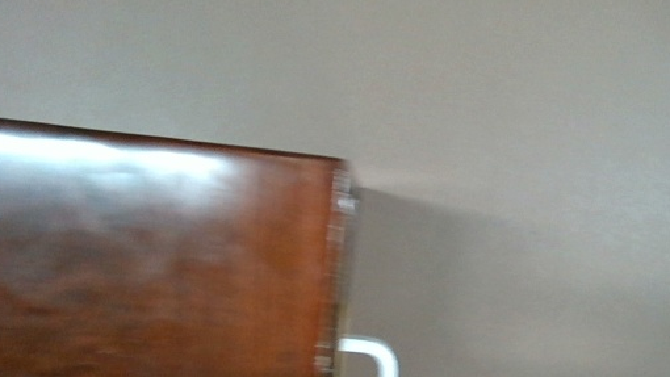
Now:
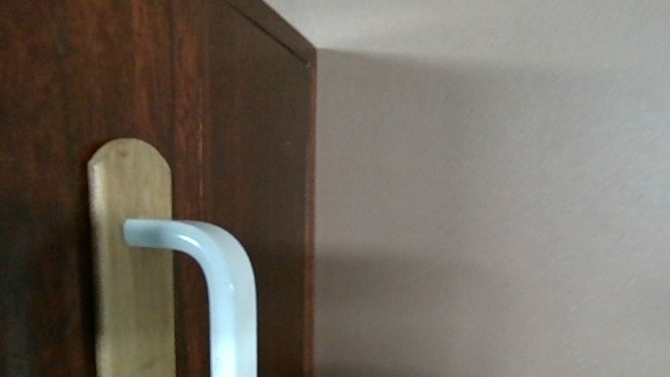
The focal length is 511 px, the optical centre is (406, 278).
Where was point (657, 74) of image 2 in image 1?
[559, 230]
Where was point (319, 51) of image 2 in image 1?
[362, 189]
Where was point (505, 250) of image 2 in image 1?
[470, 322]
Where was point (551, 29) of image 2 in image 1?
[504, 198]
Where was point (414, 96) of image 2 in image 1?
[422, 226]
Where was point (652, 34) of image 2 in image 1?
[557, 209]
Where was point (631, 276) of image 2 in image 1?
[539, 340]
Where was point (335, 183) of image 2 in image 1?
[366, 274]
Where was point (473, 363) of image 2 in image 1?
out of view
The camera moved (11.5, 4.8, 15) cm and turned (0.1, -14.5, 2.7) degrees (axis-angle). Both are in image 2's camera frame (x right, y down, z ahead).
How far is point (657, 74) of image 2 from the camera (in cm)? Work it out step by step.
Match in image 1: (559, 230)
Lens distortion: small
Corrected for the turn = (559, 230) rotated by (-0.1, 14.5, -2.7) degrees = (712, 214)
Shift in y = 214 − 74 = 140 px
Pixels from centre = 214 − 278 = -64 px
Depth = (focal length × move down − pixels from centre × move ahead) / shift = (511 × 4.8 − (-64) × 15) / 140 = (2452.8 − (-960)) / 140 = 3412.8 / 140 = 24.4 cm
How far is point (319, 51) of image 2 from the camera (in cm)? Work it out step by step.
Match in image 1: (362, 189)
Lens distortion: small
Corrected for the turn = (362, 189) rotated by (-0.1, 14.5, -2.7) degrees = (488, 188)
Shift in x = 488 − 319 = 169 px
Pixels from centre = 488 − 406 = 82 px
Depth = (focal length × move right − pixels from centre × move ahead) / shift = (511 × 11.5 − 82 × 15) / 169 = (5876.5 − 1230) / 169 = 4646.5 / 169 = 27.5 cm
